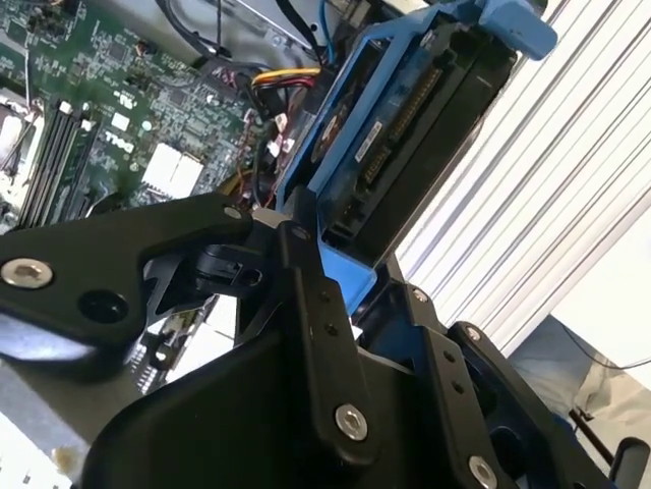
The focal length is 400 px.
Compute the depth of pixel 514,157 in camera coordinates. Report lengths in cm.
40.6

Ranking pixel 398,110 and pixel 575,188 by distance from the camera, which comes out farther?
pixel 575,188

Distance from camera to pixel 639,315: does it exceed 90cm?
Nope.

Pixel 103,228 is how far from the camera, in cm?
7.9

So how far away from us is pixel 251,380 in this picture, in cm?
7.2

